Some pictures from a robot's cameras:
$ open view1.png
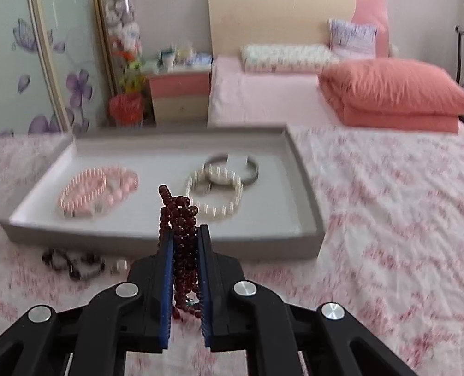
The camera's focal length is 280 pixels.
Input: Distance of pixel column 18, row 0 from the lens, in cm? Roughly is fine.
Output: 90 centimetres.
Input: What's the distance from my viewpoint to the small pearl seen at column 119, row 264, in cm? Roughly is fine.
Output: 23 centimetres.
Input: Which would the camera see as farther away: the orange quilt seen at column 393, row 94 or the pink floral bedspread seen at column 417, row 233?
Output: The orange quilt.
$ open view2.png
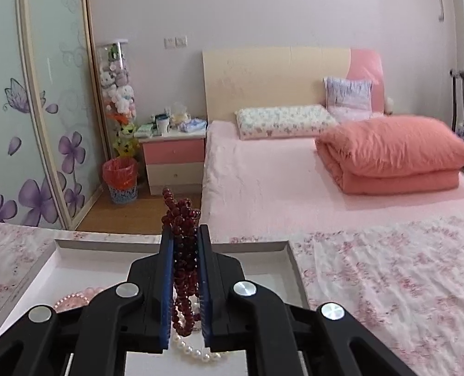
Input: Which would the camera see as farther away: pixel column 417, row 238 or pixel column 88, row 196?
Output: Pixel column 88, row 196.
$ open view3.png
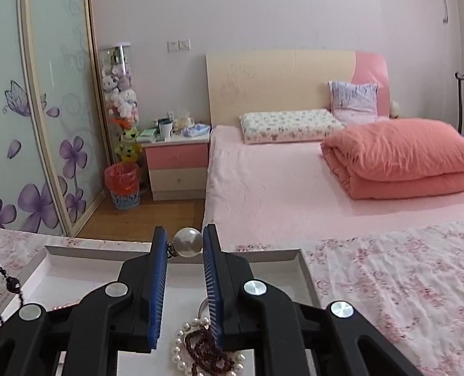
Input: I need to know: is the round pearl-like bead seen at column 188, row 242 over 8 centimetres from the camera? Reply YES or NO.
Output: YES.
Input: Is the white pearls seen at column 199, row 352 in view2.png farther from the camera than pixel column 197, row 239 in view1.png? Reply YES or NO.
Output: YES.
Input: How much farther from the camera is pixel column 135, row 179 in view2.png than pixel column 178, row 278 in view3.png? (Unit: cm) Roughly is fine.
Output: 165 centimetres.
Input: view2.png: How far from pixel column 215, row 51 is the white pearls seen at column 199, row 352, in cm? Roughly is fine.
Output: 204 centimetres.
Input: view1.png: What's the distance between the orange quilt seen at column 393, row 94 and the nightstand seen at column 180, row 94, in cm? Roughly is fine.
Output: 143 centimetres.
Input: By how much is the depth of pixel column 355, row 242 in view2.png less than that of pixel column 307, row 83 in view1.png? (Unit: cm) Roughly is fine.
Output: 115 centimetres.
